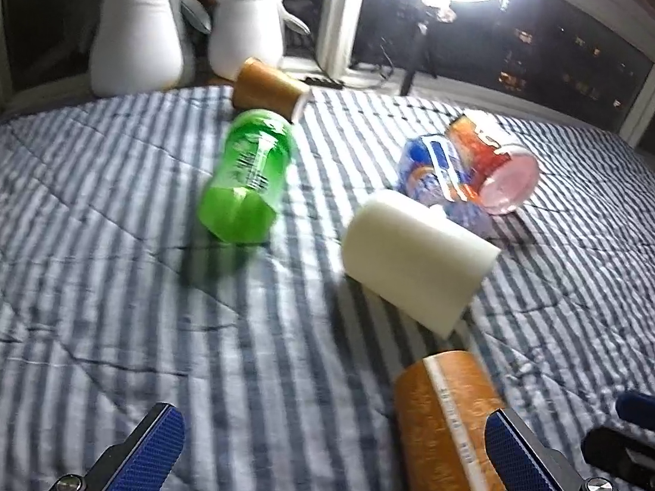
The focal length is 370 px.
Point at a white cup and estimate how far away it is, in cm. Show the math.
Position in the image: (401, 249)
Opposite edges: (353, 217), (473, 295)
Span in the image = √((473 - 353)² + (295 - 217)²) = 143 px
True span ≈ 9.2 cm
Depth = focal length × true span / span in the image = 370 × 9.2 / 143 = 23.8 cm
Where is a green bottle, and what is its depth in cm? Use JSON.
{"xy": [239, 205], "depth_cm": 25.0}
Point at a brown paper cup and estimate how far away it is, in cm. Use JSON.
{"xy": [444, 396], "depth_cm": 17.1}
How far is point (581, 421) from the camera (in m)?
0.229
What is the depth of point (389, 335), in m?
0.253
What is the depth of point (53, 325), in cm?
20.8
